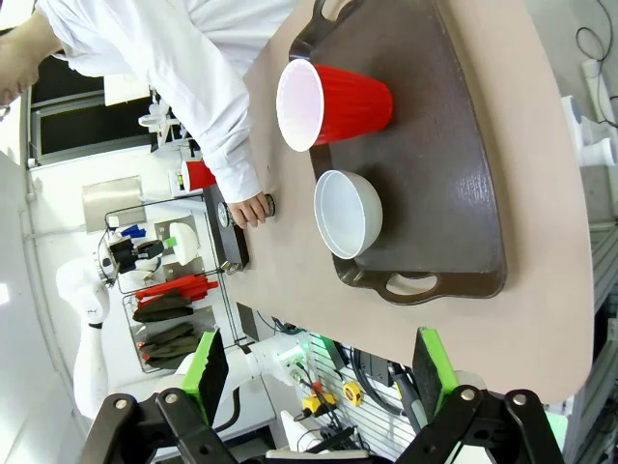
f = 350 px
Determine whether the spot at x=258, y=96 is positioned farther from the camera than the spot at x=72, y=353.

no

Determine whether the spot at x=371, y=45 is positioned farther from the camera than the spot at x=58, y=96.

no

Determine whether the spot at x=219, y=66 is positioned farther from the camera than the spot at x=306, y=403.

no

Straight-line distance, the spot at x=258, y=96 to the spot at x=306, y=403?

I get 0.893m.

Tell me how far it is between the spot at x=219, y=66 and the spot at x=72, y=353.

I'd say 4.780m.

